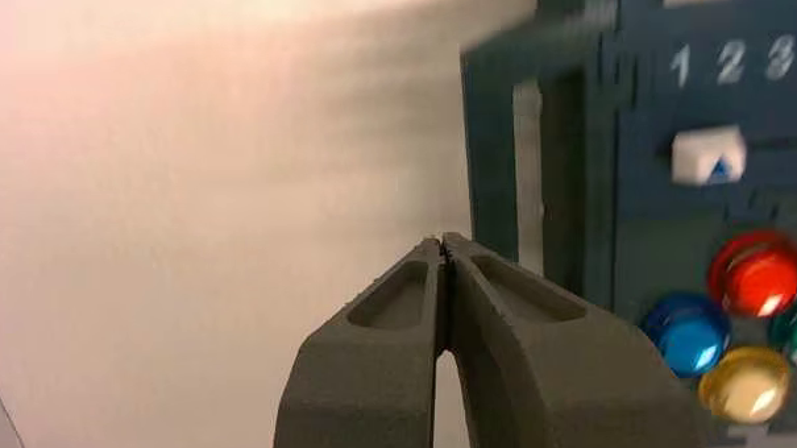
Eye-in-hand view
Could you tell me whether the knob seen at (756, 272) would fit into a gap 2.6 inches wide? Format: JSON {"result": true}
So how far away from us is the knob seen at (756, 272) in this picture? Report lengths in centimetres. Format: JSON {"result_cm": 20}
